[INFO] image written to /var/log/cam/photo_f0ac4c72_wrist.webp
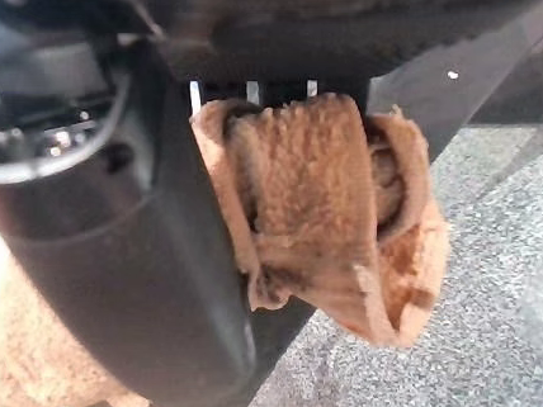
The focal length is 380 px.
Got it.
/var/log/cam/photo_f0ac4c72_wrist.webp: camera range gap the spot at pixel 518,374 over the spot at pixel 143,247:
320 mm
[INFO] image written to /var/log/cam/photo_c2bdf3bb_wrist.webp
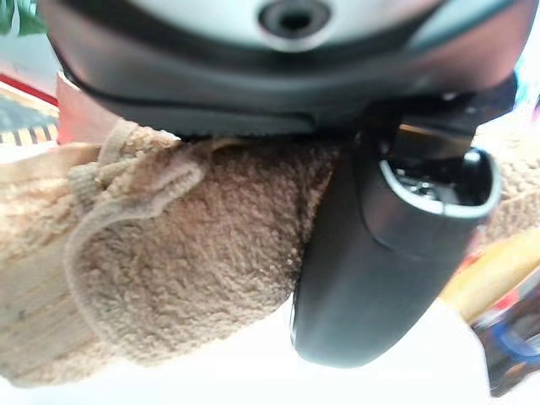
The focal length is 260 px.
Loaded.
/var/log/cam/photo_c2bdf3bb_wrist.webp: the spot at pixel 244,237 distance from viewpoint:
77 mm
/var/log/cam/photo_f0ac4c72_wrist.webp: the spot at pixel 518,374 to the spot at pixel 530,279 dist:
93 mm
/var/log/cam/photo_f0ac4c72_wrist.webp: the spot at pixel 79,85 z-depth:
61 mm
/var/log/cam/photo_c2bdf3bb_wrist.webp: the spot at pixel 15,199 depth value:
87 mm
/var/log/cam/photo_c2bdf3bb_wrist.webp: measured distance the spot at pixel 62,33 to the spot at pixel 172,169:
37 mm
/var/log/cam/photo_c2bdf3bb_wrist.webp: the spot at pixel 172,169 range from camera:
73 mm
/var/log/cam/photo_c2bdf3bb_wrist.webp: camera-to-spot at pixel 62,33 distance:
40 mm
